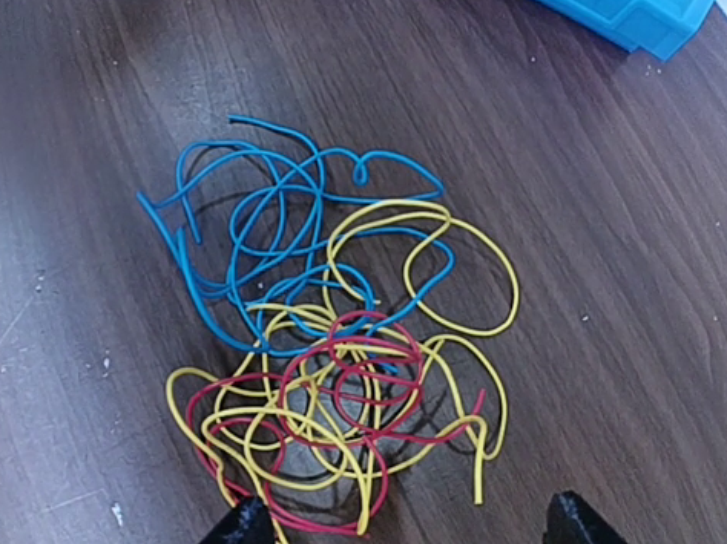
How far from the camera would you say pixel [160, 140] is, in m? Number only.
0.221
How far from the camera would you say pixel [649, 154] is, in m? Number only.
0.264
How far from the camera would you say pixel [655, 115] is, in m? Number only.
0.274
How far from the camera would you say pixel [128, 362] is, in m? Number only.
0.195
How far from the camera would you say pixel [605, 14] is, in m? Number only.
0.252
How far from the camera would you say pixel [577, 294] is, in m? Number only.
0.232
